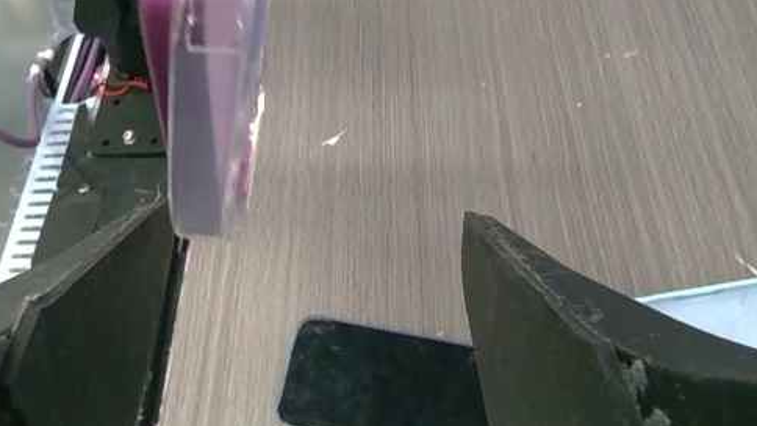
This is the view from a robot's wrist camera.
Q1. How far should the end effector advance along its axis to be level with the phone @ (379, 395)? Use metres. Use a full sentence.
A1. Ignoring sideways offset, the phone @ (379, 395) is ahead of the fingertips along the approach axis by 0.060 metres.

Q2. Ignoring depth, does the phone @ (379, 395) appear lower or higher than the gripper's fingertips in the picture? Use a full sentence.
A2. In the picture, the phone @ (379, 395) appears lower than the gripper's fingertips.

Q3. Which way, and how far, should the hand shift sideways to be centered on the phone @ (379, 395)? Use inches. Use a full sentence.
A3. The arm's lateral step to align the jaws with the phone @ (379, 395) is 1.4 inches to the right.

